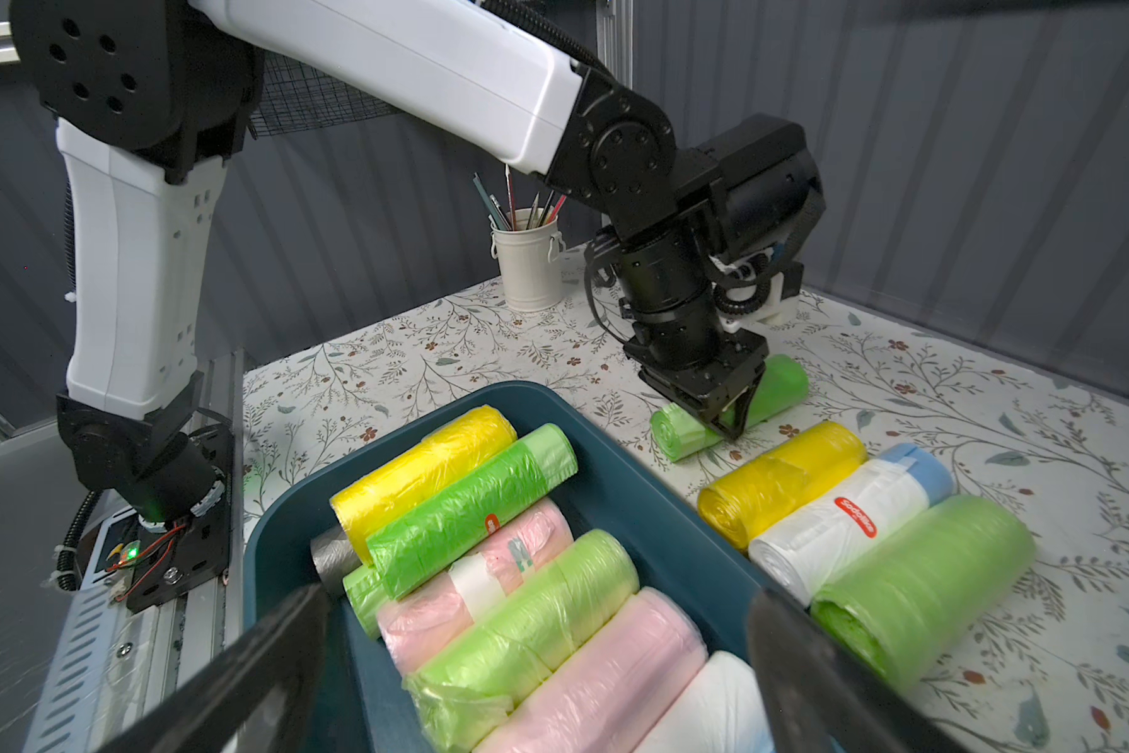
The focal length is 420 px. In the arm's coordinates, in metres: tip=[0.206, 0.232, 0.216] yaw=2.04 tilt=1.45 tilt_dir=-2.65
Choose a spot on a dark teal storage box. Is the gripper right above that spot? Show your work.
Dark teal storage box: at (607, 471)
Spot straight below the gripper: below the picture
Offset right in the picture: about 0.033 m
Offset up in the picture: about 0.175 m
Picture right, in the arm's axes = (cos(yaw), sin(yaw)) = (cos(2.04), sin(2.04)) = (-0.452, 0.892)
Picture up, in the arm's axes = (-sin(yaw), cos(yaw)) = (-0.892, -0.452)
Move = offset right * picture right + offset up * picture up = 0.033 * (-0.452, 0.892) + 0.175 * (-0.892, -0.452) = (-0.171, -0.050) m
Target = tip + move = (0.206, 0.232) + (-0.171, -0.050) = (0.035, 0.182) m
Distance to move = sqrt((-0.171)^2 + (-0.050)^2) = 0.178 m
Lined up (within 0.02 m)? 0.178 >= 0.02, so no
